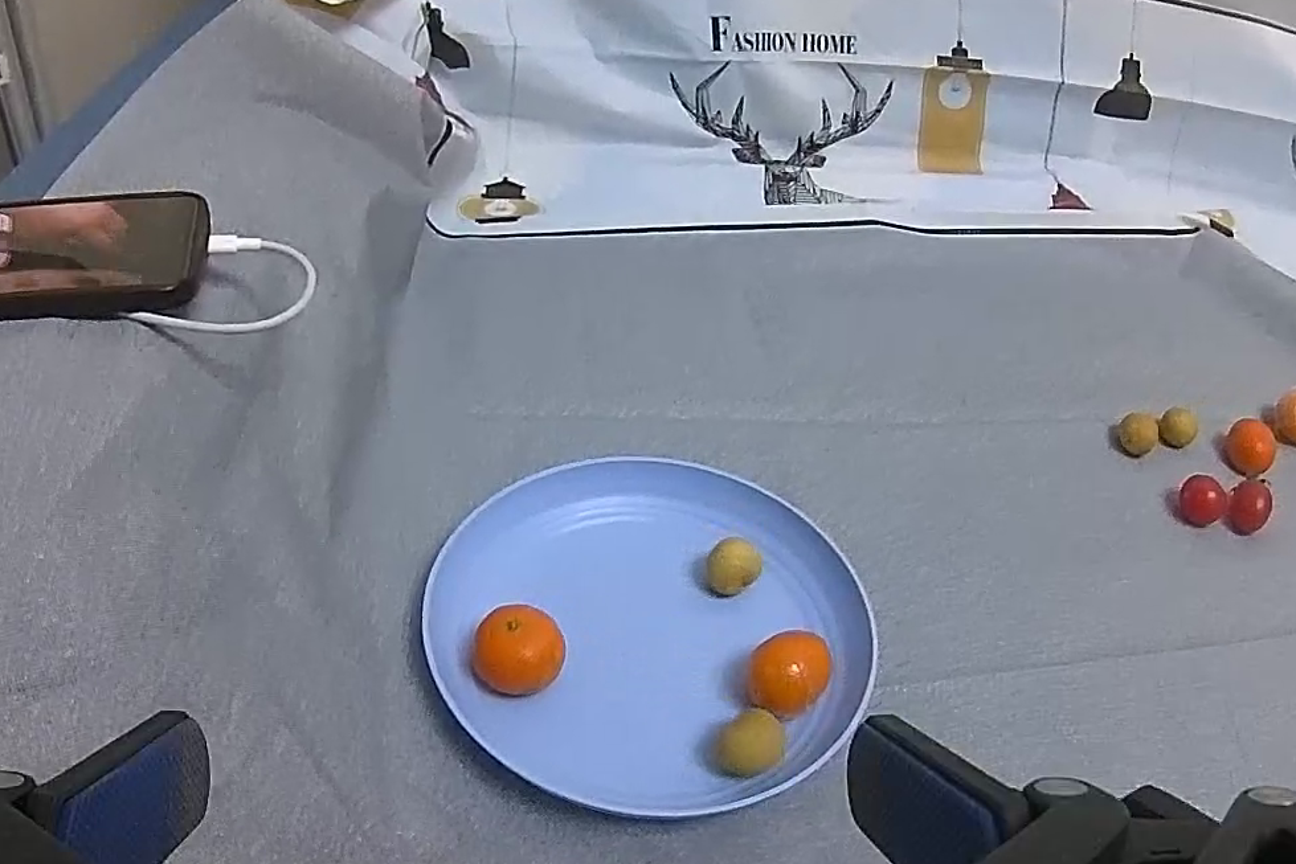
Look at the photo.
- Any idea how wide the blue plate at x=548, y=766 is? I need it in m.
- 0.201 meters
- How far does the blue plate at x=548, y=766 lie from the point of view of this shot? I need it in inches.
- 15.4 inches
